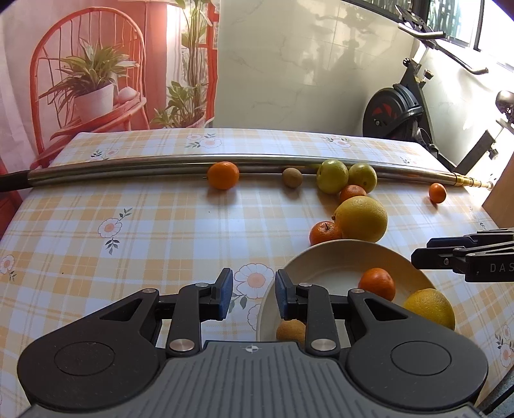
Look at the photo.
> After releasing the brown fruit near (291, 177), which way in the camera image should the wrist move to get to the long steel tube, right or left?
left
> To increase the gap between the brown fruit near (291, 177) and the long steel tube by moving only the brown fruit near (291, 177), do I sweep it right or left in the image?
right
